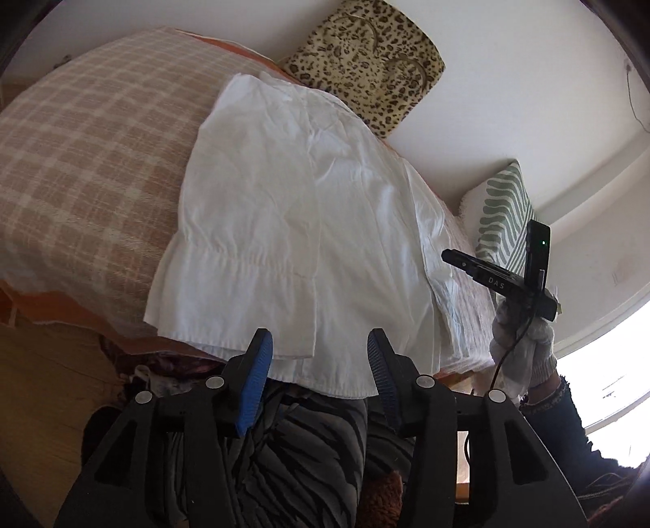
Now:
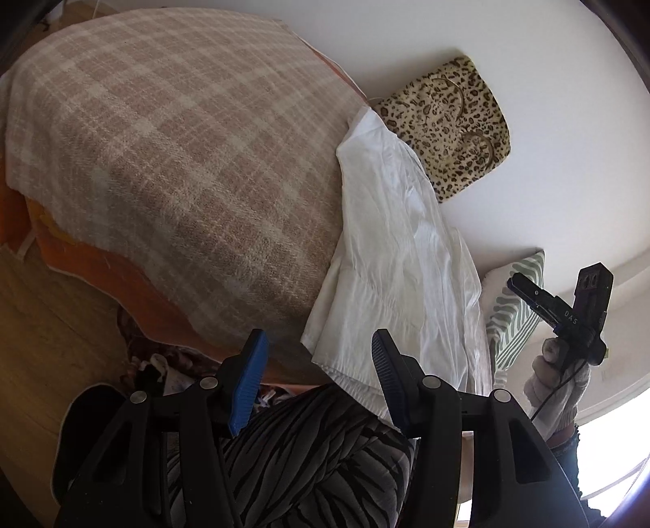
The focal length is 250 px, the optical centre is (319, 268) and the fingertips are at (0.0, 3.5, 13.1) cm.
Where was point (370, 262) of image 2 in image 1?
[213, 226]
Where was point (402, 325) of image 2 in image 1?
[279, 278]
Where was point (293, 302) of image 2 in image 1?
[138, 287]
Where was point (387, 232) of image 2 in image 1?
[247, 188]
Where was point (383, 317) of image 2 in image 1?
[241, 276]
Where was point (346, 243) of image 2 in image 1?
[180, 218]
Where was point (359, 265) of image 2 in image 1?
[194, 234]
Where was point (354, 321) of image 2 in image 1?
[194, 289]
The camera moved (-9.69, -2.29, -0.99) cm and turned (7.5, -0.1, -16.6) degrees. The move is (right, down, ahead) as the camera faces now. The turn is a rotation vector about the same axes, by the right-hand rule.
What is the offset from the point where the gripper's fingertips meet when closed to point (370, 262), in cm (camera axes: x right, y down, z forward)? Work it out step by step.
In image 1: (213, 226)
Lens distortion: small
With the camera's turn undone = (213, 226) rotated by (-7.5, 0.1, 16.6) degrees = (227, 231)
Parallax in x = 227 − 370 = -143 px
Pixels from centre = 227 − 319 = -92 px
Depth = (focal length × move right − pixels from centre × move ahead) ÷ parallax = (250 × (-9.69) − (-92) × (-0.99)) ÷ (-143) = (-2422.5 − 91.08) ÷ (-143) = -2513.58 ÷ (-143) = 17.6 cm
Right of the camera = (x − centre x) × depth ÷ focal length = (370 − 319) × 17.6 ÷ 250 = 3.6 cm
Down from the camera = (y − centre y) × depth ÷ focal length = (262 − 268) × 17.6 ÷ 250 = -0.4 cm
From the fingertips = (right, down, depth) − fingertips = (3.6, -0.4, 17.6) − (0.0, 3.5, 13.1) = (3.6, -3.9, 4.5) cm
Between the fingers? no
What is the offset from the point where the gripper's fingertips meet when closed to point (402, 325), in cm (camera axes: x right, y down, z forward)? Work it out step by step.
In image 1: (279, 278)
Lens distortion: small
With the camera's turn undone = (279, 278) rotated by (-7.5, 0.1, 16.6) degrees = (273, 299)
Parallax in x = 273 − 402 = -129 px
Pixels from centre = 273 − 319 = -46 px
Depth = (focal length × move right − pixels from centre × move ahead) ÷ parallax = (250 × (-9.69) − (-46) × (-0.99)) ÷ (-129) = (-2422.5 − 45.54) ÷ (-129) = -2468.04 ÷ (-129) = 19.1 cm
Right of the camera ≈ 6.7 cm
Down from the camera ≈ 4.6 cm
From the fingertips = (right, down, depth) − fingertips = (6.7, 4.6, 19.1) − (0.0, 3.5, 13.1) = (6.7, 1.1, 6.0) cm
Between the fingers? no
